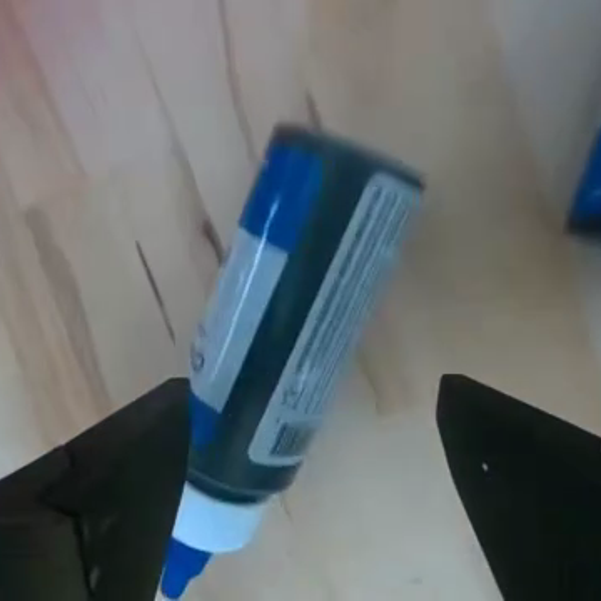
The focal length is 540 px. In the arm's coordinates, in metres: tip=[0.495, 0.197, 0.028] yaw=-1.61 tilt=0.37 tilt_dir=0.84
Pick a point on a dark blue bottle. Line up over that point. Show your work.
Dark blue bottle: pixel (294, 318)
Spot straight below the gripper: (328, 392)
Error right in the image: about -0.006 m
Error up in the image: about 0.017 m
Image right, in the arm's axes = (cos(yaw), sin(yaw)) = (cos(-1.61), sin(-1.61)) = (-0.039, -0.999)
Image up, in the arm's axes = (-sin(yaw), cos(yaw)) = (0.999, -0.039)
Move = error right * image right + error up * image up = -0.006 * (-0.039, -0.999) + 0.017 * (0.999, -0.039) = (0.017, 0.005) m
Goal = tip + move = (0.495, 0.197) + (0.017, 0.005) = (0.512, 0.202) m
Distance to move = sqrt(0.017^2 + 0.005^2) = 0.018 m
Lined up before the move (within 0.02 m)? 0.018 < 0.02, so yes
